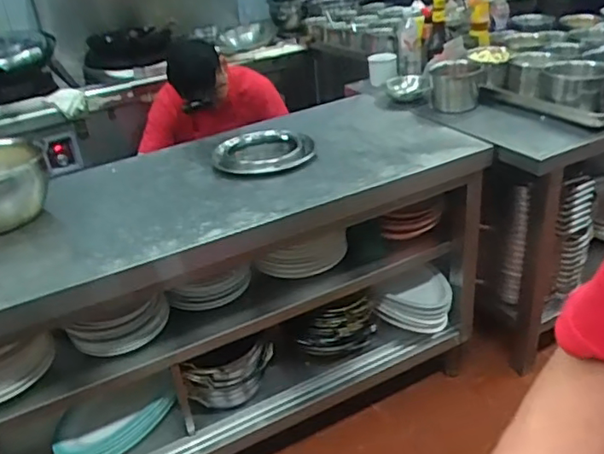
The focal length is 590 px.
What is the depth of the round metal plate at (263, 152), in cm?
158.0
